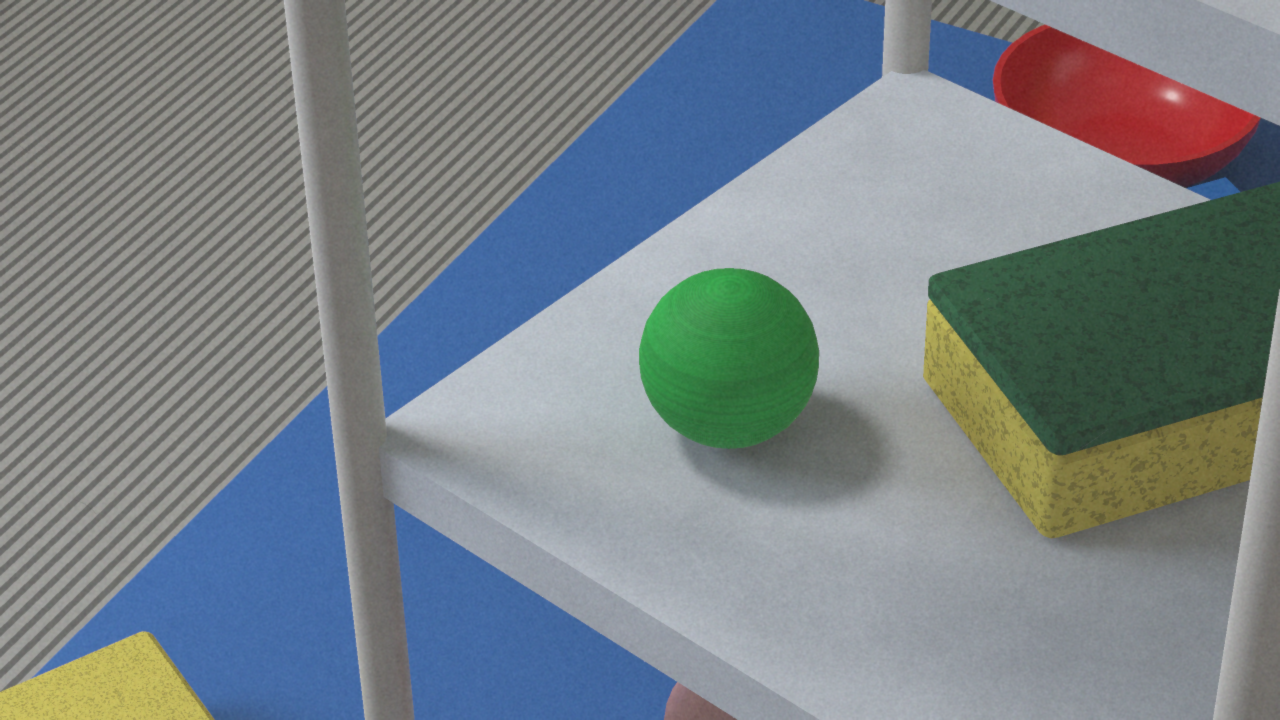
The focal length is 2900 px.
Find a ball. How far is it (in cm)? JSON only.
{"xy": [729, 358], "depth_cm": 66.6}
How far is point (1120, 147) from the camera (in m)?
1.172
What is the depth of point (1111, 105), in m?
1.194
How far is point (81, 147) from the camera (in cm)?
235.0
